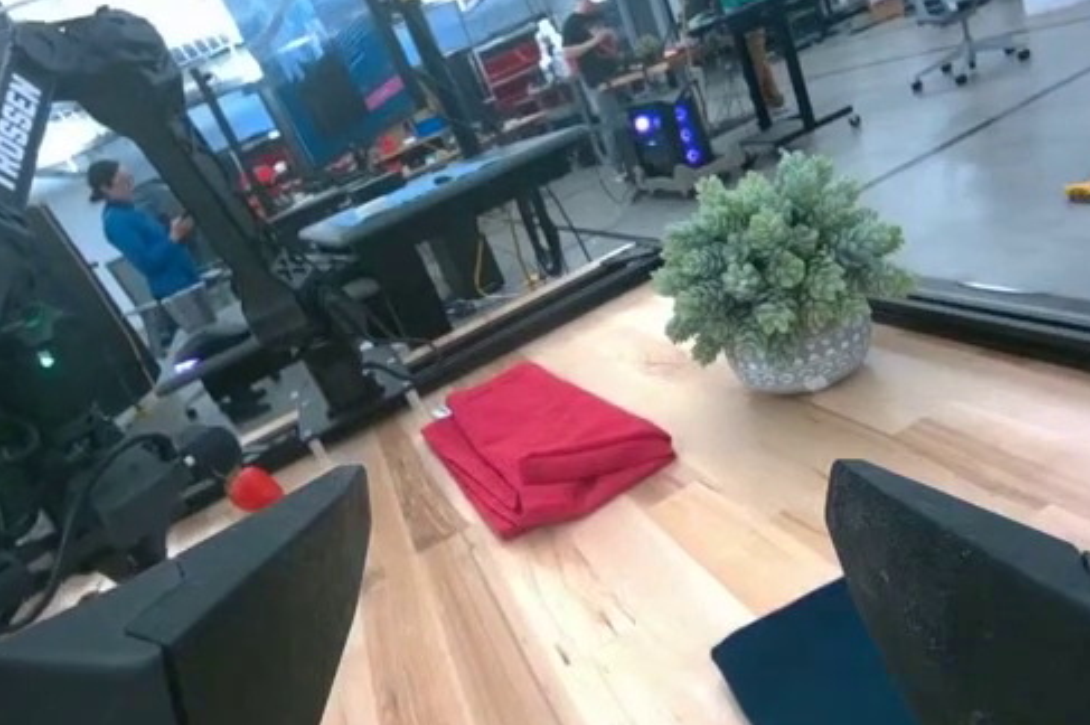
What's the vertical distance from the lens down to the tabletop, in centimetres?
25 cm.
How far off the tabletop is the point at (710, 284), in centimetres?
10 cm.
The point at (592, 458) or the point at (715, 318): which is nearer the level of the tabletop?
The point at (592, 458).
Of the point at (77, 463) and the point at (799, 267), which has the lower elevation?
The point at (799, 267).
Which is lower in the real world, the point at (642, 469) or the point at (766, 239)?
The point at (642, 469).
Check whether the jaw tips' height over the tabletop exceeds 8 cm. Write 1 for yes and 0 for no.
1.
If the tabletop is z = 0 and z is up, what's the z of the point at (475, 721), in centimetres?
0 cm.
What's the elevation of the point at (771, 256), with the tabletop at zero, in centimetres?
11 cm.
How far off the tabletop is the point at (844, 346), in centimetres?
3 cm.
